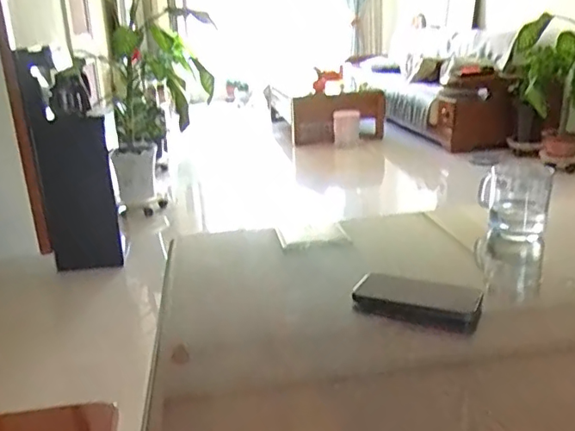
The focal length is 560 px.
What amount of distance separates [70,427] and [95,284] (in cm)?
163.0

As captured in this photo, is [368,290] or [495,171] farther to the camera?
[495,171]

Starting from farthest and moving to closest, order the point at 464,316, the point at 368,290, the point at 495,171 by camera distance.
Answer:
the point at 495,171 → the point at 368,290 → the point at 464,316

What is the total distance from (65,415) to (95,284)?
1.610 m

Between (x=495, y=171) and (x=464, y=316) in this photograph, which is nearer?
(x=464, y=316)

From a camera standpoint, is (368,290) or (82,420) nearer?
(368,290)

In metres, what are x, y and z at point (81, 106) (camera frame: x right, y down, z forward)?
(-0.939, -0.496, 2.562)

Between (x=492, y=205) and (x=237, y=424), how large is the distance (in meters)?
0.514

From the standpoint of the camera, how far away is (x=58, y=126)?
2596mm

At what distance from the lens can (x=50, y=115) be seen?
2.512 meters

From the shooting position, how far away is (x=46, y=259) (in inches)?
92.72

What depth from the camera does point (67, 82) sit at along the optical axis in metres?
2.542

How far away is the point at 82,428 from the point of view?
0.934 metres

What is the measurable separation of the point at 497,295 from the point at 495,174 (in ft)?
0.681

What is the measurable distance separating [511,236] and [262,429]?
18.67 inches

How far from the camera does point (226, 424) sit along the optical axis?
0.688 meters

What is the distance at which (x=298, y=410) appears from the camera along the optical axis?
0.706 metres

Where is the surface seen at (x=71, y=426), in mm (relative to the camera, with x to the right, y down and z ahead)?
(-358, 350, 934)

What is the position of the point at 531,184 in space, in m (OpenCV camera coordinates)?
(0.365, -0.046, 0.841)

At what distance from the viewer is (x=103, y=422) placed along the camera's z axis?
94.4 centimetres

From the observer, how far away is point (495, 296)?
3.074 ft

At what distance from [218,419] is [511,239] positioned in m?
0.512

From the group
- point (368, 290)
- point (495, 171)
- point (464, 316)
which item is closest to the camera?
point (464, 316)
